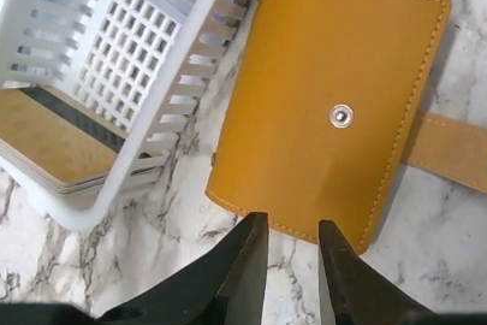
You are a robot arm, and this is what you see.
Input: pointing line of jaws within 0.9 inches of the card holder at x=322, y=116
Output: yep
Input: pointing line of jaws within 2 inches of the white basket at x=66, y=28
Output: nope
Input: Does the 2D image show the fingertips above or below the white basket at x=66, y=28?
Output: below
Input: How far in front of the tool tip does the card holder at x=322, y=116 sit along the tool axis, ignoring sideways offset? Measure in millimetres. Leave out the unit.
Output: 52
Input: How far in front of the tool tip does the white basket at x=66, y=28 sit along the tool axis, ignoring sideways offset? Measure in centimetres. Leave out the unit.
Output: 13.2
